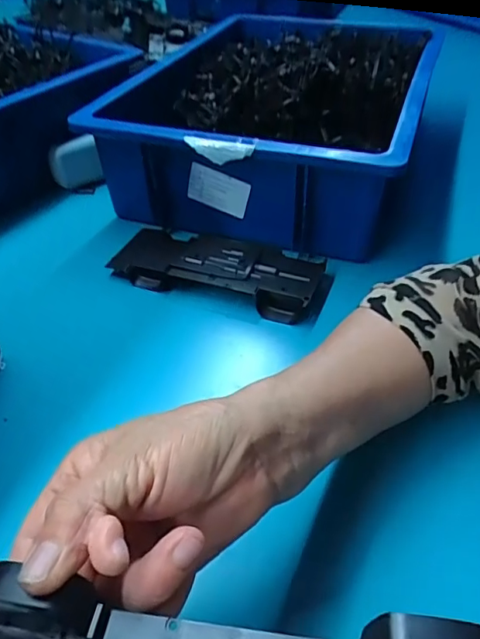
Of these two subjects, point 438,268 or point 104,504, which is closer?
point 104,504

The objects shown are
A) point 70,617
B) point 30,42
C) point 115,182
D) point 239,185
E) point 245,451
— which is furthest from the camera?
point 30,42

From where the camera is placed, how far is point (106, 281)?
1.555ft

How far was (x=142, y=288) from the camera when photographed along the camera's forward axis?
46.3cm

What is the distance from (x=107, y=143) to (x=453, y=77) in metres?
0.459

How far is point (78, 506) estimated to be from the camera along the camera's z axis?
0.579 ft

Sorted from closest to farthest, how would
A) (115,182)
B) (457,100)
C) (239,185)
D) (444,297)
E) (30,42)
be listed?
(444,297)
(239,185)
(115,182)
(30,42)
(457,100)

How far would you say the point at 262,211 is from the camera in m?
0.498

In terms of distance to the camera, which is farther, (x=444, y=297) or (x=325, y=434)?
(x=444, y=297)

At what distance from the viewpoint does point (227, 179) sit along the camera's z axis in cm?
47.2

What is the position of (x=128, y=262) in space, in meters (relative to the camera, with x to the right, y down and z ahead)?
(-0.107, -0.054, 0.485)

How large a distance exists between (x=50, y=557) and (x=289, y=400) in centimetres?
12.0

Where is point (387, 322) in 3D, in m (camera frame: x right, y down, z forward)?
(0.088, 0.002, 0.303)

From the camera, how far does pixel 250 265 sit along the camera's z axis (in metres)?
0.455

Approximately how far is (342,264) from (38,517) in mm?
362

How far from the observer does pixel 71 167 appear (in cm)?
58.5

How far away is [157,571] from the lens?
0.180m

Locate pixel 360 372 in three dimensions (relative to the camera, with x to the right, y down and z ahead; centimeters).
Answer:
(6.4, 2.8, 27.2)

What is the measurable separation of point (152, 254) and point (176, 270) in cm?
5.1

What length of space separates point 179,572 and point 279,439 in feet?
0.233

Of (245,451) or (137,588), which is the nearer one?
(137,588)

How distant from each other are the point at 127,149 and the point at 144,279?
12.4 centimetres

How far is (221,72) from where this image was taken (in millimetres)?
649
